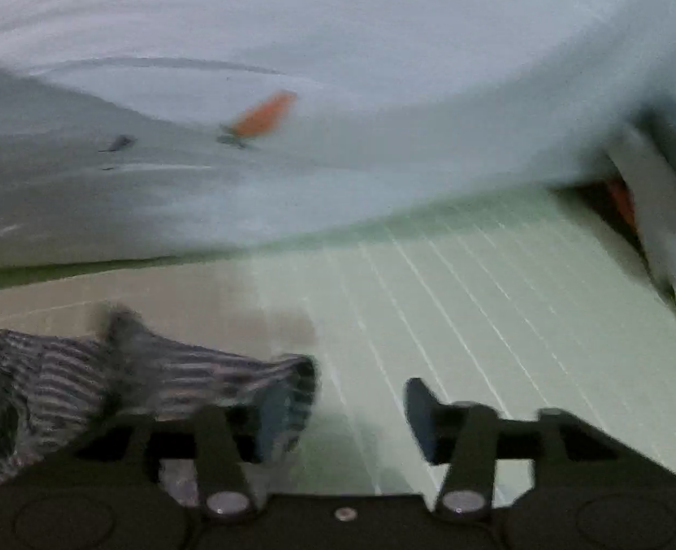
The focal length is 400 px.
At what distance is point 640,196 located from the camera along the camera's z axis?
410mm

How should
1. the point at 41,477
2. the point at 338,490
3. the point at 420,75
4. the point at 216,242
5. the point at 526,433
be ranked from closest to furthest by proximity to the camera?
1. the point at 41,477
2. the point at 526,433
3. the point at 338,490
4. the point at 420,75
5. the point at 216,242

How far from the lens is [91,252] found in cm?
38.9

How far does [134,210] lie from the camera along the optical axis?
0.36 m

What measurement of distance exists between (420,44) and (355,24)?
6.3cm

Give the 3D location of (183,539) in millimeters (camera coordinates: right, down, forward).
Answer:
(-22, 37, 44)

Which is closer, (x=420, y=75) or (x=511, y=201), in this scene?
(x=420, y=75)

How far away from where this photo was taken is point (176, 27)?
248 millimetres

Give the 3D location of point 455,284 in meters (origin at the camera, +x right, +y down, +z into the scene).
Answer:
(0.120, 0.010, 0.398)

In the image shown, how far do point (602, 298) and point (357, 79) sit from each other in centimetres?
35.0

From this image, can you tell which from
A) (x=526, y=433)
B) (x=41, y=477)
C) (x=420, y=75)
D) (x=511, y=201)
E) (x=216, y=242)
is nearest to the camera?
(x=41, y=477)

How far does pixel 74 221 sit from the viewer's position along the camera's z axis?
13.90 inches

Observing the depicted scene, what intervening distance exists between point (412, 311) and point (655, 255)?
325 mm

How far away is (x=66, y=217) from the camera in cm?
34.6

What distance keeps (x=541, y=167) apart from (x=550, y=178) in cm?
3.6

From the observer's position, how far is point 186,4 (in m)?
0.24

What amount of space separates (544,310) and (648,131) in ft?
1.09

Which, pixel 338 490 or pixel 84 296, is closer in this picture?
pixel 338 490

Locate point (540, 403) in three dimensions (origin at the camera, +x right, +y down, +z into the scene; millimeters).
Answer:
(163, 103, 284)

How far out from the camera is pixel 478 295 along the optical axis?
0.39 m

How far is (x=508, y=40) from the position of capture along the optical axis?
313mm

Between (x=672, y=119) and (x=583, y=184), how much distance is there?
205 mm

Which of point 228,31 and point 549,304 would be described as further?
point 549,304
